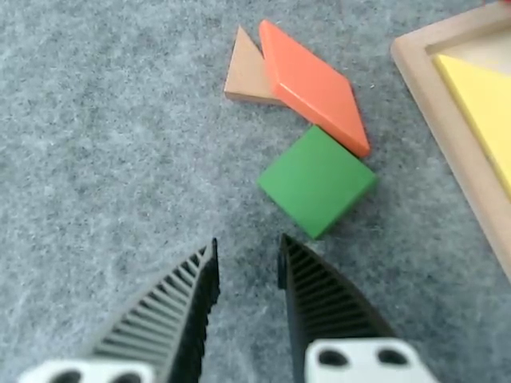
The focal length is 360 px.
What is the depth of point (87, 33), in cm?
18.3
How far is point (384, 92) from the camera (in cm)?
15.4
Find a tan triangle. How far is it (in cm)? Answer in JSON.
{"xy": [243, 73], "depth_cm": 15.9}
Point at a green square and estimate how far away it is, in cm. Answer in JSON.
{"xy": [318, 181], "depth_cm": 13.8}
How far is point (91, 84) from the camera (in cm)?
17.7
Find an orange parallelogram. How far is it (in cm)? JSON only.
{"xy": [313, 87], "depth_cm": 14.9}
